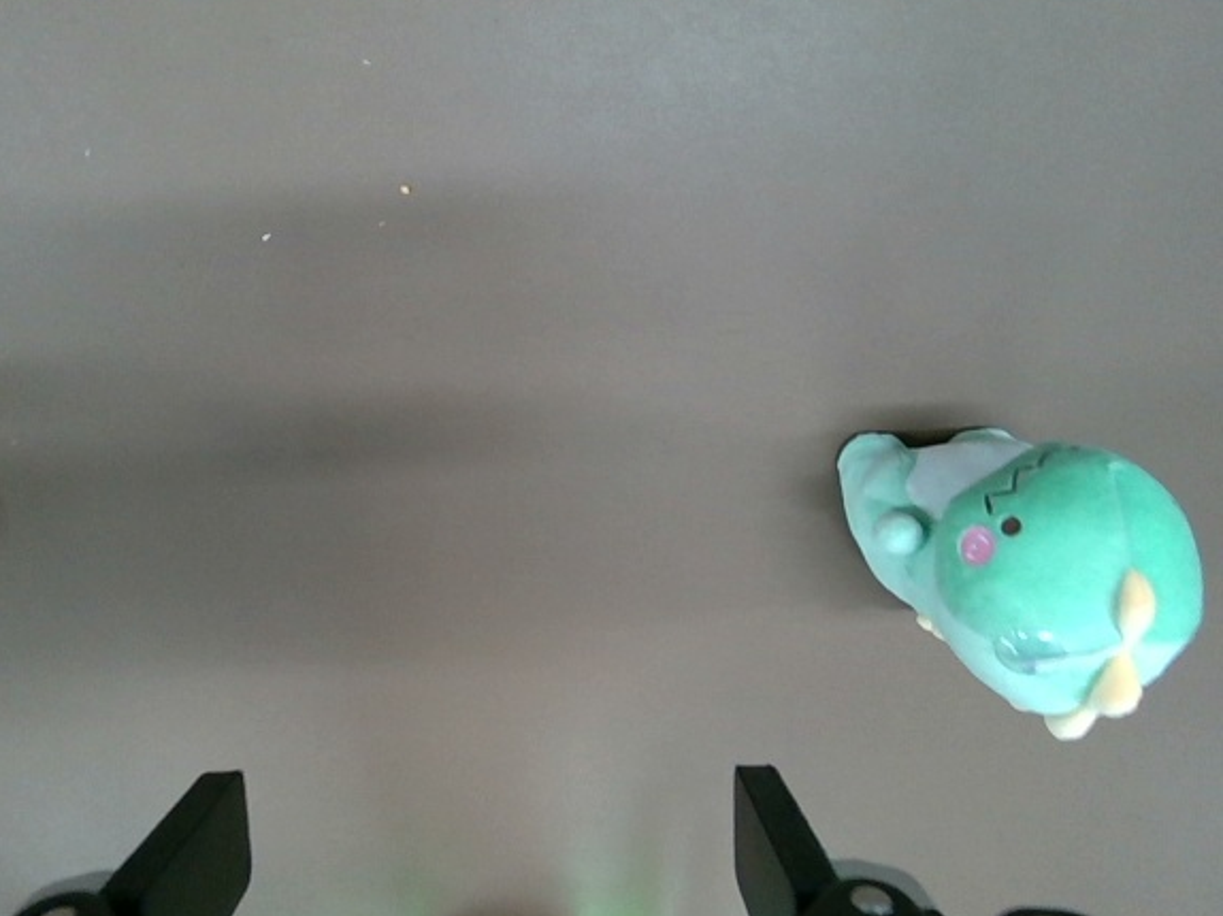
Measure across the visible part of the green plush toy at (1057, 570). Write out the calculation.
Actual size ≈ 18.1 cm
Edge pixels: (890, 435), (1168, 661)
Size in pixels = √((1168 - 890)² + (661 - 435)²) = 358 px
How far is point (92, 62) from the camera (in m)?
0.411
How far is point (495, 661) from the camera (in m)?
0.557
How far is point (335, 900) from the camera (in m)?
0.649
